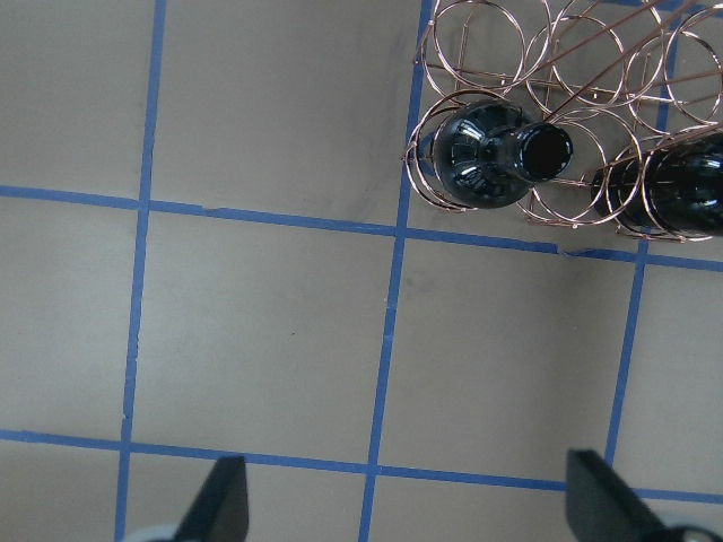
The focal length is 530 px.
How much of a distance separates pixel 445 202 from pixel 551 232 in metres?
0.110

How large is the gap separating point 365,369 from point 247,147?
0.795ft

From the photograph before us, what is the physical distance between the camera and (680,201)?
36.6 centimetres

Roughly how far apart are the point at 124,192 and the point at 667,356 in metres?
0.554

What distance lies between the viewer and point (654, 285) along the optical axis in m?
0.518

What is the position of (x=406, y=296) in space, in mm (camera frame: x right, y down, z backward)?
(41, 25, -513)

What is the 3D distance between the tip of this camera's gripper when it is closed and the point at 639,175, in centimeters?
33.7

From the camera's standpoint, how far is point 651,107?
0.503 m

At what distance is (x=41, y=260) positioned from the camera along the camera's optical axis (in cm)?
50.2

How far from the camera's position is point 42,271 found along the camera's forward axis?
0.503 metres

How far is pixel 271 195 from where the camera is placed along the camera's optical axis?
1.642ft

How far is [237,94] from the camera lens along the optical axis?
19.30 inches

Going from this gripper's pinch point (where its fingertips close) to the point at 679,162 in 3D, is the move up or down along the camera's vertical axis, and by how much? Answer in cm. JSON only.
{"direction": "up", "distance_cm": 13.5}

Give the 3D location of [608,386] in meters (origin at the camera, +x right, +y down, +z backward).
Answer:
(0.245, 0.116, -0.527)

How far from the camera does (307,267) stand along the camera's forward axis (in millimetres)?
508

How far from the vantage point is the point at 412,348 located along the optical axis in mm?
518

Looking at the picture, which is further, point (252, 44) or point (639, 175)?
point (252, 44)

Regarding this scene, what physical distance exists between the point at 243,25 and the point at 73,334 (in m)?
0.336

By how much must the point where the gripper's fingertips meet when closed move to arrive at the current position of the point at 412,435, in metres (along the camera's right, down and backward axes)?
(0.037, 0.107, -0.366)

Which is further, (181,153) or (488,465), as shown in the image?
(488,465)

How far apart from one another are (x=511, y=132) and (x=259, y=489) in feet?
1.384

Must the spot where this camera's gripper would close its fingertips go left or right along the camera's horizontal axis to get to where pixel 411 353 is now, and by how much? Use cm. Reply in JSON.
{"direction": "right", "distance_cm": 3.6}

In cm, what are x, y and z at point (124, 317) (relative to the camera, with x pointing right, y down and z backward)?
(-23.1, 4.5, -50.9)

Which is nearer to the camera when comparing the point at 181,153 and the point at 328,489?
the point at 181,153

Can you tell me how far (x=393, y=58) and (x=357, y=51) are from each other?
3.4cm
